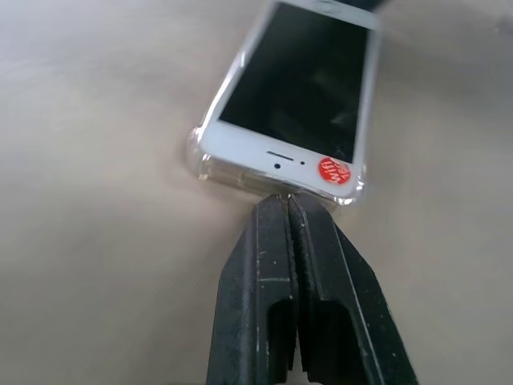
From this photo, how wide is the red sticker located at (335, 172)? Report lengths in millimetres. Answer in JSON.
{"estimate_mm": 11}
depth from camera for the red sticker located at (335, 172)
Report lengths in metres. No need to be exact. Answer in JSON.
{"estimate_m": 0.11}
